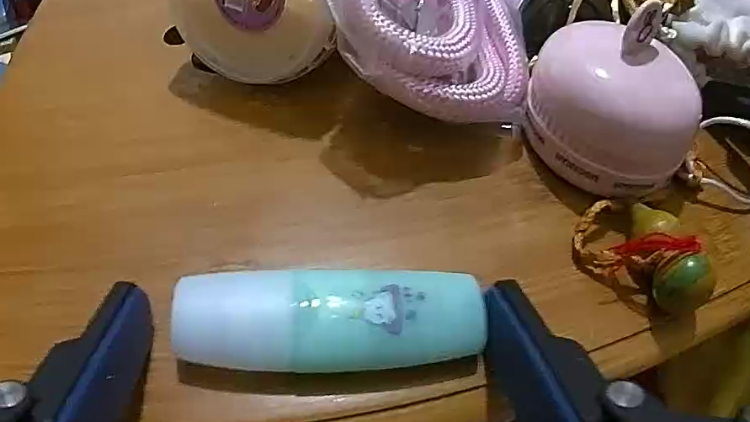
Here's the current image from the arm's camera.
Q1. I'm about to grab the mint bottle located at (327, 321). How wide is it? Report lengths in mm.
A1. 23 mm

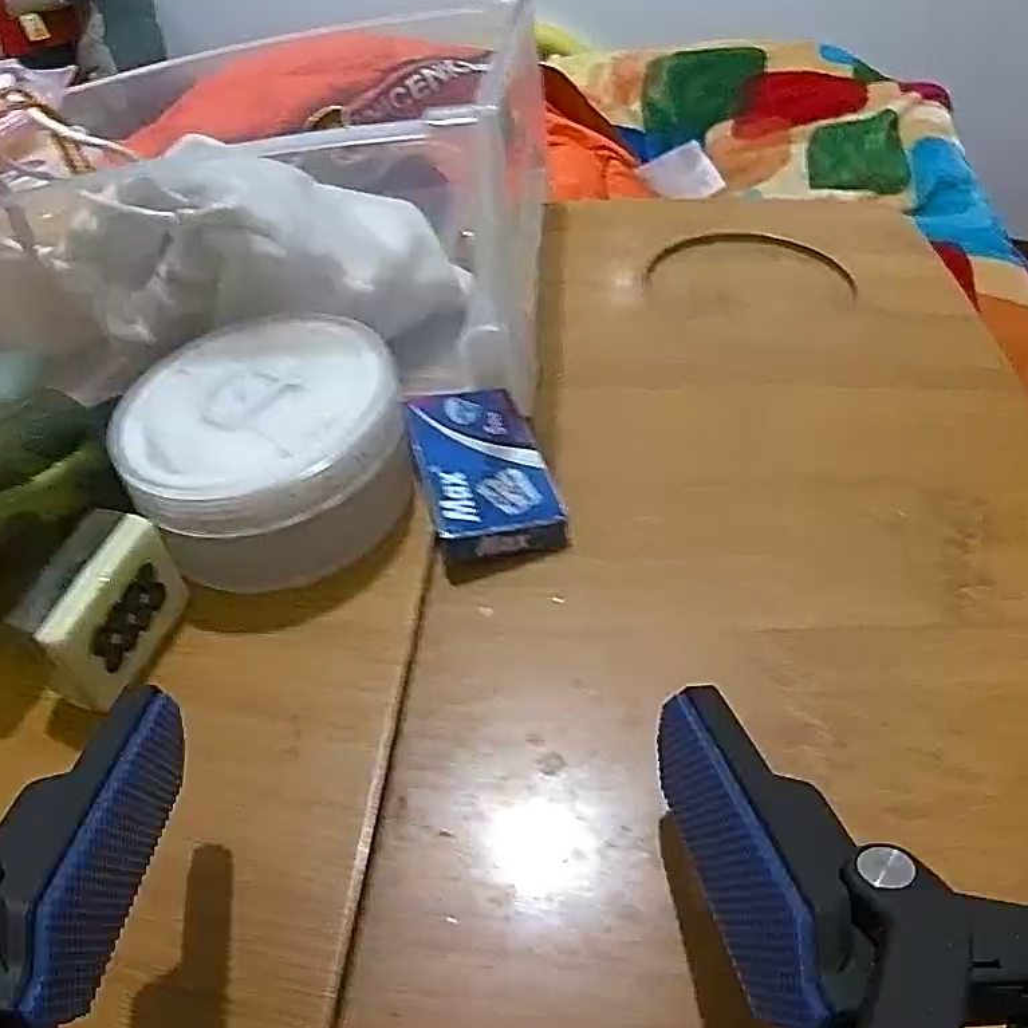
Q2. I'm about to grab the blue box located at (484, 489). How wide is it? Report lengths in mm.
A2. 28 mm

